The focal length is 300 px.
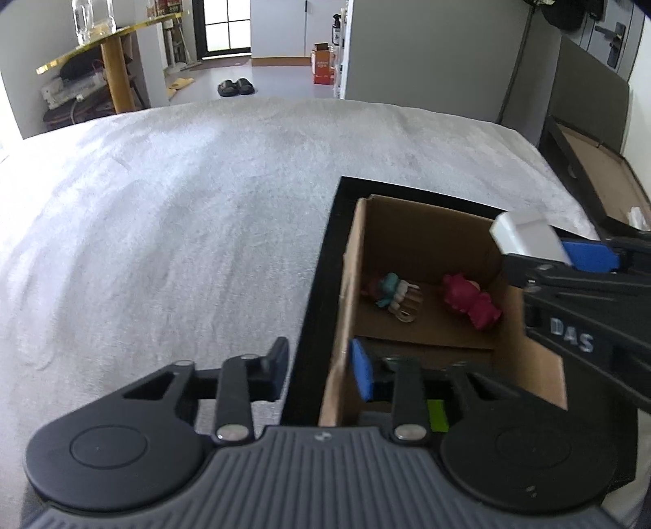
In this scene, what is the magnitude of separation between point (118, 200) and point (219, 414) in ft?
1.384

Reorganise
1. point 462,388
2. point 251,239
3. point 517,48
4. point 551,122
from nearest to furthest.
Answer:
point 462,388 → point 251,239 → point 551,122 → point 517,48

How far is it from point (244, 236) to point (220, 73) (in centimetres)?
242.8

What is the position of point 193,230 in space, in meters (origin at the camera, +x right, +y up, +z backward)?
(-0.144, 0.048, -0.320)

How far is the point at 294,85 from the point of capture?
177.4 cm

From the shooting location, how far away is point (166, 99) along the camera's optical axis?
142.5cm

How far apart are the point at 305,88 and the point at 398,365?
6.832 feet

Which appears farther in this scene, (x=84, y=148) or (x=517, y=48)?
(x=517, y=48)

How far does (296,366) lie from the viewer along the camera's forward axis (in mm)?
225

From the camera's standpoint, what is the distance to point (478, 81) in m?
1.179

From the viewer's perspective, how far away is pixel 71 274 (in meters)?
0.275

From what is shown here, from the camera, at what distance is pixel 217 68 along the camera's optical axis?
2.102 meters

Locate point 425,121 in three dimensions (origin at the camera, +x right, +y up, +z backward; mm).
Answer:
(215, 313, -544)

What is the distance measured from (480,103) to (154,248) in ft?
5.508

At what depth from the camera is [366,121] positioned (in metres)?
0.524

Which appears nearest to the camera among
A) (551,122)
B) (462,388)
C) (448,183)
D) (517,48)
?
(462,388)

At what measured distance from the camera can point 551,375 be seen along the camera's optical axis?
150 mm

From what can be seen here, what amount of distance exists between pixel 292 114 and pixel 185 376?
0.566 metres

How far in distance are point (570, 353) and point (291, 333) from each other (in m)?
0.211

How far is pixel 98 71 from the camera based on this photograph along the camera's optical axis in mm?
890

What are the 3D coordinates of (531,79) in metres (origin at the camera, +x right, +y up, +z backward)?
(1.045, 0.957, -0.994)

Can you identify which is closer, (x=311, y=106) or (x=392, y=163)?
(x=392, y=163)

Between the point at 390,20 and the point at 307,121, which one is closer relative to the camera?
the point at 307,121
